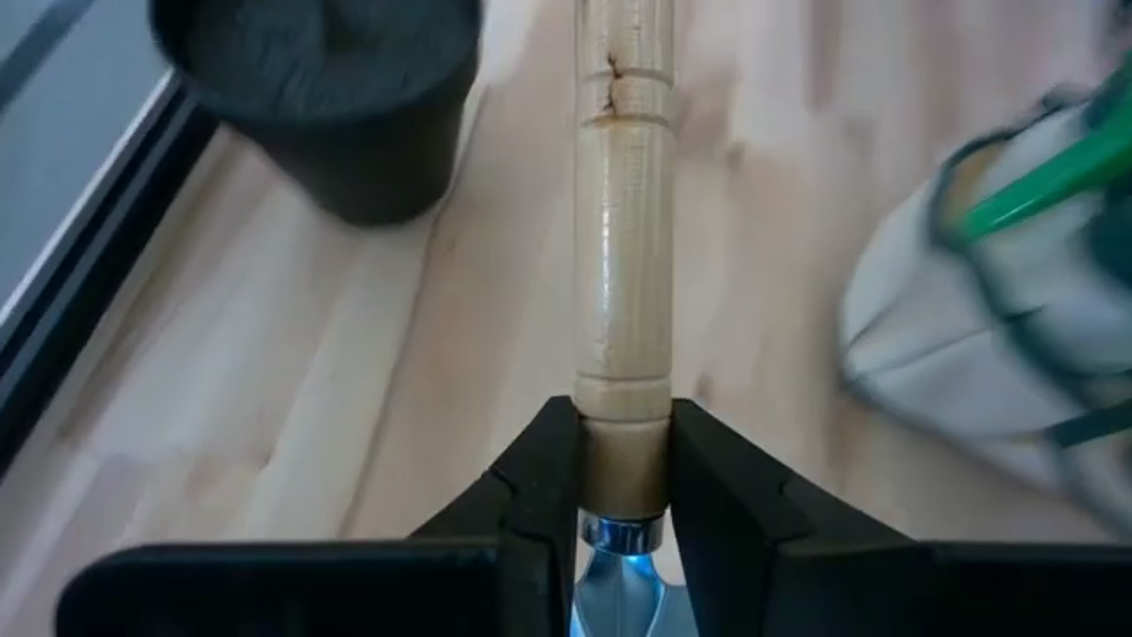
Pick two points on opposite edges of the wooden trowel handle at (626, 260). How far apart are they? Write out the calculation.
Actual size ≈ 1.6 cm
Edge pixels: (575, 260), (671, 260)
Size in the image = 671 - 575 = 96 px
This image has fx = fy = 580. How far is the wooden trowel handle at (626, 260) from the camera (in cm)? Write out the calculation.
Distance from the camera = focal length × actual size / size in the image = 580 × 1.6 / 96 = 9.7 cm
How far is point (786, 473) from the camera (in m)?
0.074
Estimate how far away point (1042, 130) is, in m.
0.203
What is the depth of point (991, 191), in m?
0.213
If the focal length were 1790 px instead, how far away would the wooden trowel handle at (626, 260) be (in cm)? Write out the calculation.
Distance from the camera = focal length × actual size / size in the image = 1790 × 1.6 / 96 = 29.8 cm
